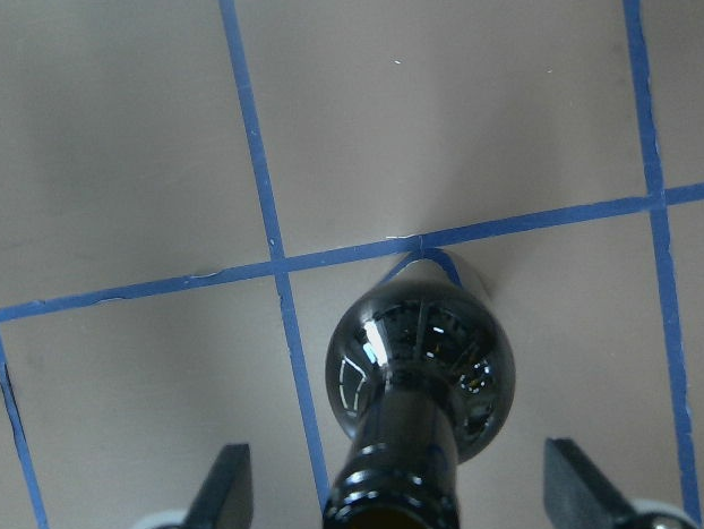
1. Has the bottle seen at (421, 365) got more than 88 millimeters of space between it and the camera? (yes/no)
Yes.
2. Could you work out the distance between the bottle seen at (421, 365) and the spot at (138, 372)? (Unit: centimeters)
29 centimeters.
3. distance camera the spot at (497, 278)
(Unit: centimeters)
34 centimeters.
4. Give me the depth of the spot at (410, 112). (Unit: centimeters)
33 centimeters.
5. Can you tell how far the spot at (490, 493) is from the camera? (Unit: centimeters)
36 centimeters.
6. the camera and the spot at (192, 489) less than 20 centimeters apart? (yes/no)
No.
